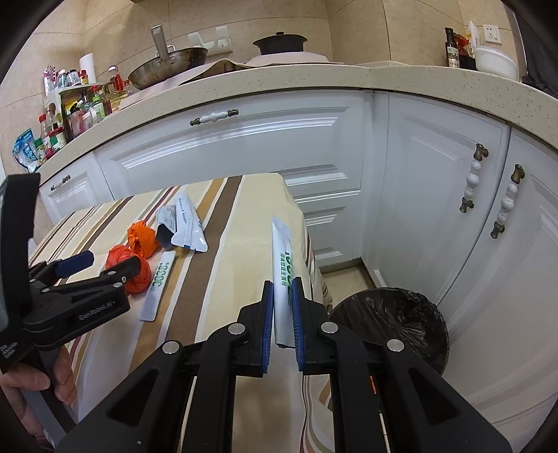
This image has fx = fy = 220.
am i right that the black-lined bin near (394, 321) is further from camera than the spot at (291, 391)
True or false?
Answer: True
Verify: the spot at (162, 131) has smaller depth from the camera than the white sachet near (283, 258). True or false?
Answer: False
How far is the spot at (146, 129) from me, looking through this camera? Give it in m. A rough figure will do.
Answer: 0.42m
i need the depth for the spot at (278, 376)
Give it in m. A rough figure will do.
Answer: 0.12m
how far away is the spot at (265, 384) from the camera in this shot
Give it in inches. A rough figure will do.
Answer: 5in
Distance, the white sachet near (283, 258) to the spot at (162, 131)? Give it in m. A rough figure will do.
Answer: 0.50m
